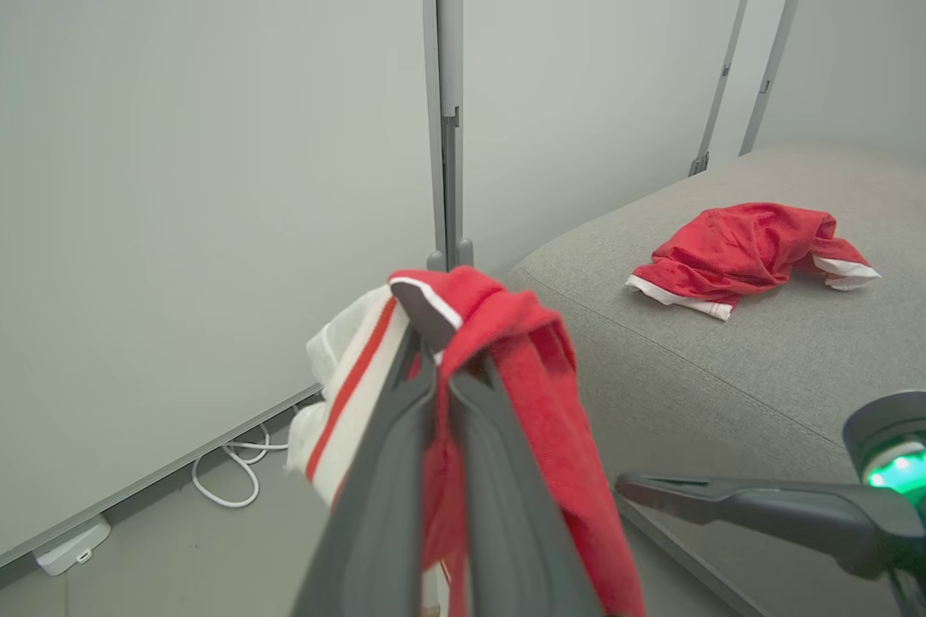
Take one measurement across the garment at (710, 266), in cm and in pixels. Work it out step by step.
Real size ≈ 21.2 cm
Edge pixels: (629, 286), (833, 236)
Size in pixels = √((833 − 629)² + (286 − 236)²) = 210 px
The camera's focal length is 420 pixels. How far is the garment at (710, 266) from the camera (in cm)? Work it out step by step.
Depth = focal length × real size ÷ size in pixels = 420 × 21.2 ÷ 210 = 42.4 cm
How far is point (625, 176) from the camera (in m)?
1.168
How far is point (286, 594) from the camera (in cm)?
54.5
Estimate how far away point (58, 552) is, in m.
0.571
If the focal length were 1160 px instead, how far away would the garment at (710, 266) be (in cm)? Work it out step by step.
Depth = focal length × real size ÷ size in pixels = 1160 × 21.2 ÷ 210 = 117.1 cm
